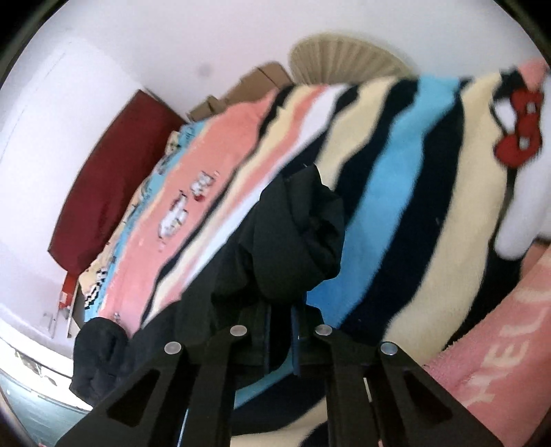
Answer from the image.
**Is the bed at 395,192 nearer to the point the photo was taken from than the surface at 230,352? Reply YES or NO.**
NO

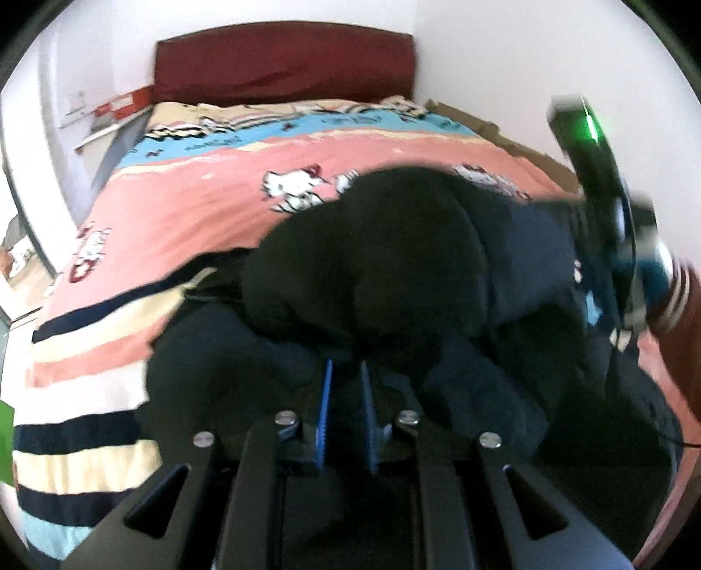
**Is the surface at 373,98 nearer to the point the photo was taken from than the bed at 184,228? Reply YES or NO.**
NO

